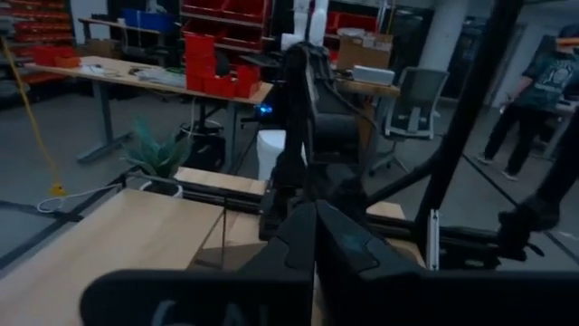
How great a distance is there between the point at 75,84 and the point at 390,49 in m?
4.310

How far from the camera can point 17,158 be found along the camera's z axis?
2.501m

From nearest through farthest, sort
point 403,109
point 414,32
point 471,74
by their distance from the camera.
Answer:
point 471,74 → point 403,109 → point 414,32

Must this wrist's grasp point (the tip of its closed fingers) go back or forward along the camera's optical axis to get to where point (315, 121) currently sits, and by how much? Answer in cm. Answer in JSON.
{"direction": "forward", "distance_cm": 31.3}

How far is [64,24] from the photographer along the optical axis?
4.156 m

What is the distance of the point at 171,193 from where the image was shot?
0.688 m

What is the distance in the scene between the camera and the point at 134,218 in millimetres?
480

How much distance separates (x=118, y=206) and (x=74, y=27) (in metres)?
5.246

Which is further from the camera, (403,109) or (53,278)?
(403,109)

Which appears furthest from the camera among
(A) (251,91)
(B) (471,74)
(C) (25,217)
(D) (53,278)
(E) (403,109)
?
(E) (403,109)

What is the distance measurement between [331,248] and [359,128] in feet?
1.231

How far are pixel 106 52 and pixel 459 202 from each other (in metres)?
4.811

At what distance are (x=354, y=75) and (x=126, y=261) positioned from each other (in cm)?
234.1

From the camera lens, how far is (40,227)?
1840 mm

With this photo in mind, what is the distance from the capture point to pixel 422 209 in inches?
29.99

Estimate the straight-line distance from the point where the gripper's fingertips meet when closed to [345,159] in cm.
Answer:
32.4

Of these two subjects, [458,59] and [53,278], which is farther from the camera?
[458,59]

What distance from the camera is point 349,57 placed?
2658 millimetres

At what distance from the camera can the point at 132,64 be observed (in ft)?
9.670

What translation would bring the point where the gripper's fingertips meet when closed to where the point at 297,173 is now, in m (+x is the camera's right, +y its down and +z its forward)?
(0.004, -0.001, 0.615)

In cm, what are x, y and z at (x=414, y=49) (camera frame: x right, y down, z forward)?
(212.2, -200.3, 500.3)

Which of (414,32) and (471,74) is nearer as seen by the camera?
(471,74)

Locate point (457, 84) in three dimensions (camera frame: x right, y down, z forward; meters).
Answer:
(2.894, -1.417, 5.070)

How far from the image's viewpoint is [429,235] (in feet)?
2.394

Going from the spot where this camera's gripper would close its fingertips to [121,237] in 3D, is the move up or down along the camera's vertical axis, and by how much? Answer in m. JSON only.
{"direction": "down", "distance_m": 0.088}

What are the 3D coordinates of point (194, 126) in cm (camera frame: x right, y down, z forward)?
(-115.1, -46.9, 346.3)

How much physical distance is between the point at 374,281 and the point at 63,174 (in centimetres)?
303.6
